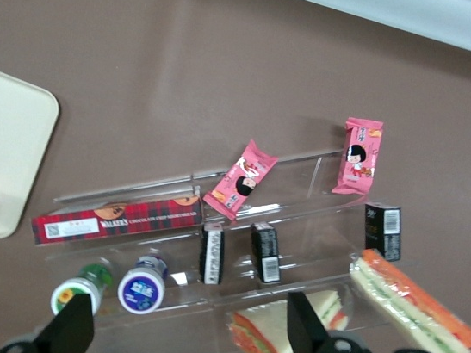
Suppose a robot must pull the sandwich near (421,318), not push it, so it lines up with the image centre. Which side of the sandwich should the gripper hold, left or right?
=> Left
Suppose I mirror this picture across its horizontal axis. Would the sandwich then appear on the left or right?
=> Right
